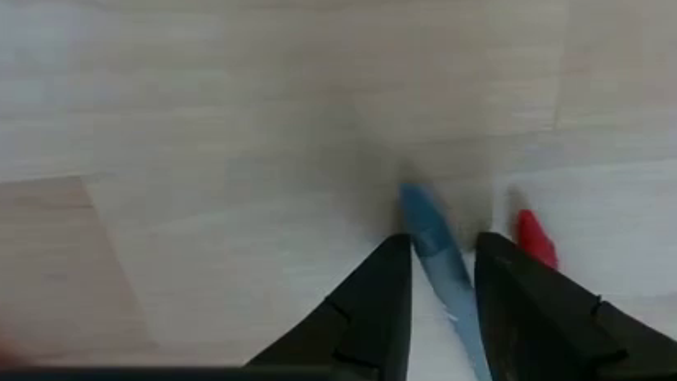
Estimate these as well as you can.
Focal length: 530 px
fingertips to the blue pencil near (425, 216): 1.0 cm
